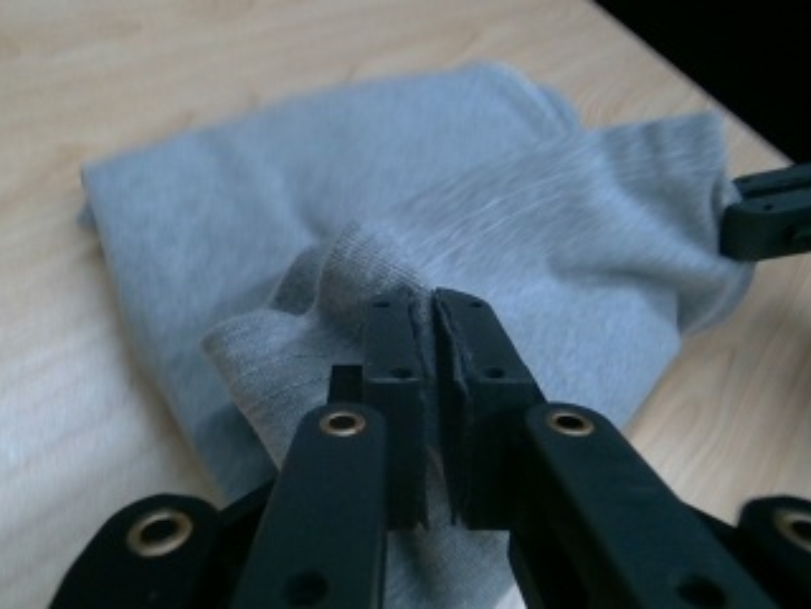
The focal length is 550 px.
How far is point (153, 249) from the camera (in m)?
0.180
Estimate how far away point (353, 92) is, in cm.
24.4
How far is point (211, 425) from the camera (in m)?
0.157
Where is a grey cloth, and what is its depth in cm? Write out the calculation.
Position in the image: (247, 260)
Endpoints: (128, 322), (721, 209)
Size in the image = sqrt((721 - 128)^2 + (322 - 209)^2) = 604 px
Physical size ≈ 20.7 cm
Distance from the camera = focal length * physical size / size in the image = 550 * 20.7 / 604 = 18.8 cm
